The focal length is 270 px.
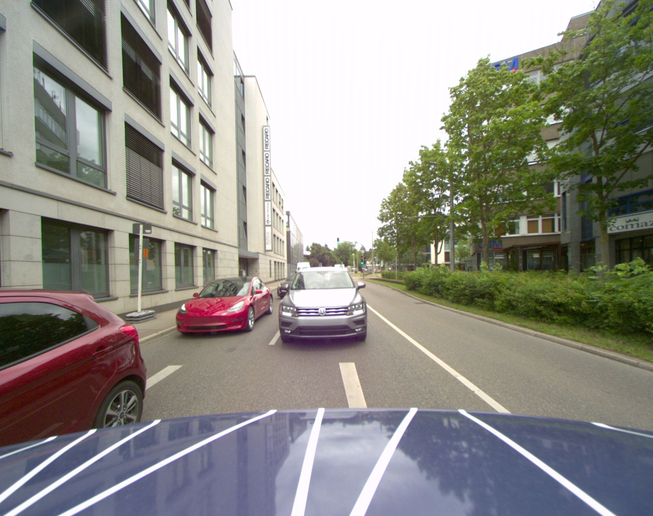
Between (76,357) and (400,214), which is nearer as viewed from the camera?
(76,357)

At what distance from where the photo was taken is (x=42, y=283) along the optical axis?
6079mm

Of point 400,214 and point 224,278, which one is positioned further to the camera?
point 400,214

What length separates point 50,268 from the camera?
6.33 m

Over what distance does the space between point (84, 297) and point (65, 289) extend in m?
0.65

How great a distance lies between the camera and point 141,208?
30.7 feet

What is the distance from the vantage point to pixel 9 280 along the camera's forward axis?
525 centimetres

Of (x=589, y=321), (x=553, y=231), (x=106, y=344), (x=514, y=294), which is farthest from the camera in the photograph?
(x=553, y=231)

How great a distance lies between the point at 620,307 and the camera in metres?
5.31

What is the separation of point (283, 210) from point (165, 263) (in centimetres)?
3611

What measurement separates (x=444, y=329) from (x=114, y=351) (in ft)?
24.7

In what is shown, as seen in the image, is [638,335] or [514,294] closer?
[638,335]

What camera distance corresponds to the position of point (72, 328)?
2218 mm

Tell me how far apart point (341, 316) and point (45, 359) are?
3971mm

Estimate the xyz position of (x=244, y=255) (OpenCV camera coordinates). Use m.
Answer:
(-6.45, -0.15, 21.48)

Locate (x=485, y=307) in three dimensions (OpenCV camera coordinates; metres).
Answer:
(5.45, 1.70, 9.39)

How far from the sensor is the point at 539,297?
7.14m

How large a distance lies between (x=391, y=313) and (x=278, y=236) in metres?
29.7

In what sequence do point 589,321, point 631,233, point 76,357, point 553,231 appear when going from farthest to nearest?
point 553,231 → point 631,233 → point 589,321 → point 76,357

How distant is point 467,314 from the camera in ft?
31.4

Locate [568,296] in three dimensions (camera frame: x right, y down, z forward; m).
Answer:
(5.70, 0.92, 6.50)

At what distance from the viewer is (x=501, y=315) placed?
8.30 meters

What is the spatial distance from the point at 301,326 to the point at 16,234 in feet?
19.7
